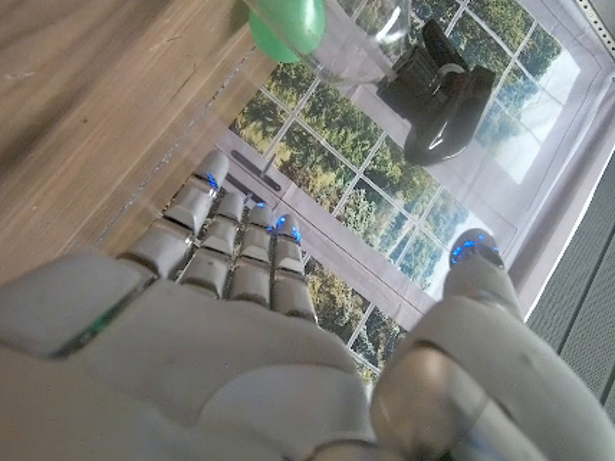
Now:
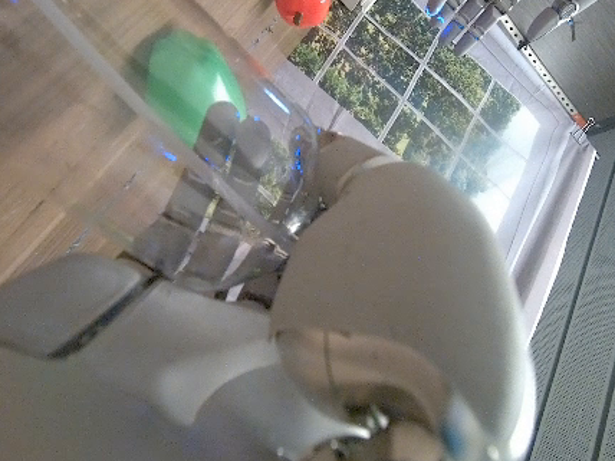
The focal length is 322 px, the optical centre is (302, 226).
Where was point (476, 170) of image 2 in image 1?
[509, 114]
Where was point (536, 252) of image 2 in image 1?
[564, 196]
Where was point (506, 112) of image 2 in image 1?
[546, 56]
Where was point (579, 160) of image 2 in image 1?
out of view
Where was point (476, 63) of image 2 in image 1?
[518, 4]
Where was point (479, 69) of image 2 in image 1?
[521, 11]
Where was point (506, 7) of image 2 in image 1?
out of view
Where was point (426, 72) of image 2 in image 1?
[465, 14]
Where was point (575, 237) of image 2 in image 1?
[610, 195]
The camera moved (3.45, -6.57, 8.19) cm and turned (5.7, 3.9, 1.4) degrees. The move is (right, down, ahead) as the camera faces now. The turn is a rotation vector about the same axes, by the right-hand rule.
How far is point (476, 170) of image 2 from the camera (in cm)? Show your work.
In image 1: (509, 114)
Lens distortion: small, but non-square pixels can throw off triangulation
Depth ~ 84.8 cm
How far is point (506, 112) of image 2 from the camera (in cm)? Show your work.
In image 1: (546, 56)
Lens distortion: small, but non-square pixels can throw off triangulation
Depth ~ 91.3 cm
